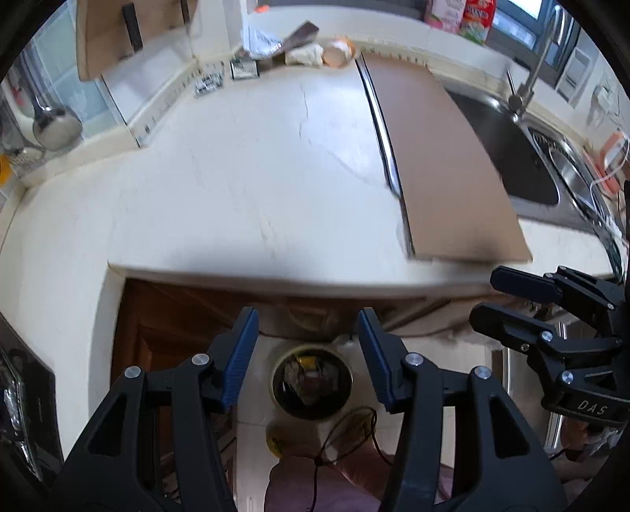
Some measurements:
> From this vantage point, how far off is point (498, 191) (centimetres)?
Approximately 25 centimetres.
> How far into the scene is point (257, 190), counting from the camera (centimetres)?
Approximately 23 centimetres.
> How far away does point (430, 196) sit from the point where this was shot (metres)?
Approximately 0.23 metres.
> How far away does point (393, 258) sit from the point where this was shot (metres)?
Approximately 0.21 metres.
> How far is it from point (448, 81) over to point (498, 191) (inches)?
Approximately 16 inches.
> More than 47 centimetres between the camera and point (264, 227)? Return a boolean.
False
